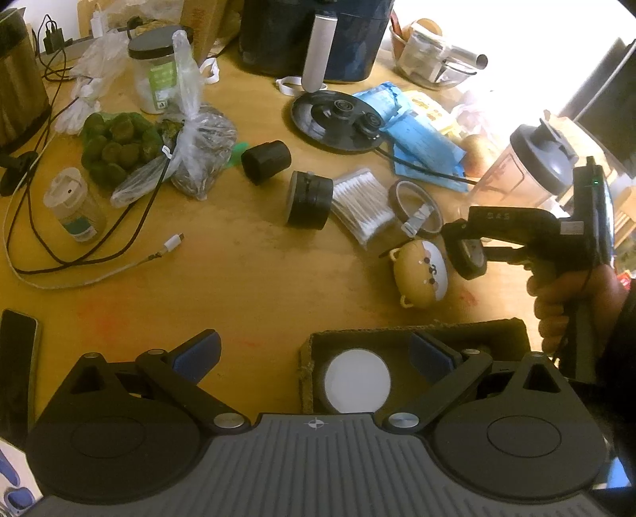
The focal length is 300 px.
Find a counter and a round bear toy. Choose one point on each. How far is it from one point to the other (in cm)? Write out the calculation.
Counter: pixel (247, 286), depth ≈ 28.9 cm
Round bear toy: pixel (421, 276), depth ≈ 27.4 cm
Difference across the image ≈ 17.2 cm
Depth difference = 28.9 − 27.4 = 1.5 cm
Distance = √(difference across the image² + depth difference²) = √(17.2² + 1.5²) = 17.3 cm
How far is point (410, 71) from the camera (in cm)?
52.4
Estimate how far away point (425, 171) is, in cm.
39.3
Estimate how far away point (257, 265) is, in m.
0.30
